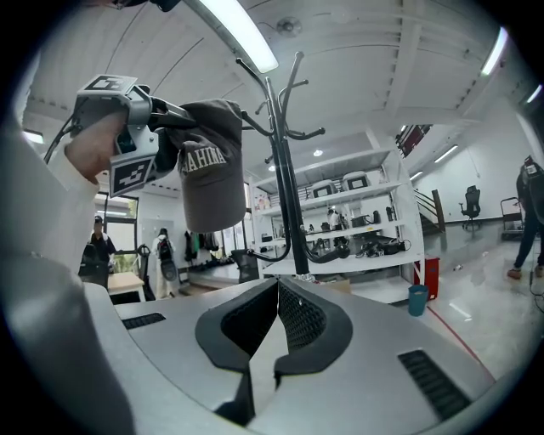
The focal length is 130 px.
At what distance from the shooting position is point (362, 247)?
4.643ft

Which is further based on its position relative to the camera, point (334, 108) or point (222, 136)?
point (334, 108)

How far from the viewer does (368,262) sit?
3.885 feet

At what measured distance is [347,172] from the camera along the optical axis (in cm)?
154.9

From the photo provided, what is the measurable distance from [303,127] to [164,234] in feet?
11.45

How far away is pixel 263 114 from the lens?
1509 millimetres

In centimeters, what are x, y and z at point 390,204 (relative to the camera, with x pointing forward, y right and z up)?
(133.8, 146.0, 17.4)

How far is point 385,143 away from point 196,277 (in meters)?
4.70

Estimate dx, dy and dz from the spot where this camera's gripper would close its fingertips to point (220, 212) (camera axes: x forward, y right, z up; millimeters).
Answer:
(90, -85, 61)

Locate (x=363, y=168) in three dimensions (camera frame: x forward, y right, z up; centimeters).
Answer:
(147.4, 115.1, 66.1)

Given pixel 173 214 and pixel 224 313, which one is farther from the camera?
pixel 173 214

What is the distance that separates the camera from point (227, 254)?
472.7 centimetres

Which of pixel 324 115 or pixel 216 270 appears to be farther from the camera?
pixel 216 270

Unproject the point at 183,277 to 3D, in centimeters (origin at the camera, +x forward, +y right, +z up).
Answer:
(293.0, -264.6, -167.6)

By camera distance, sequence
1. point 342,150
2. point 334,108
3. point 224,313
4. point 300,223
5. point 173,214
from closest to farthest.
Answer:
point 224,313, point 300,223, point 334,108, point 342,150, point 173,214

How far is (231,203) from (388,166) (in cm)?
190.8

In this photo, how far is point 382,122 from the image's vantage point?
55.92 inches

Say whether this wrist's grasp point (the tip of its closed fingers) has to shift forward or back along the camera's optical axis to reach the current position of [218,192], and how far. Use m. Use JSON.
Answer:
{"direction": "forward", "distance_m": 0.086}

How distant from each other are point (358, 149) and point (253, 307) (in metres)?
2.54

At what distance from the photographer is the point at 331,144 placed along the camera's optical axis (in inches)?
80.76

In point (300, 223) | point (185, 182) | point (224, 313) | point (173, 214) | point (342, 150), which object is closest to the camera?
point (224, 313)

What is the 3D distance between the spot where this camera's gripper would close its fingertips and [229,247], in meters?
5.29

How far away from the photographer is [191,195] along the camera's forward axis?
18.0 cm

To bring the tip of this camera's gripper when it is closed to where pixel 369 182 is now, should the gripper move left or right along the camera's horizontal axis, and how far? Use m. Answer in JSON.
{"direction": "right", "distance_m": 0.965}

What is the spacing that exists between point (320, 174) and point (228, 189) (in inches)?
63.38

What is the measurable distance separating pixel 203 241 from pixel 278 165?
4025 mm

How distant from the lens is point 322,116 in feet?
5.38
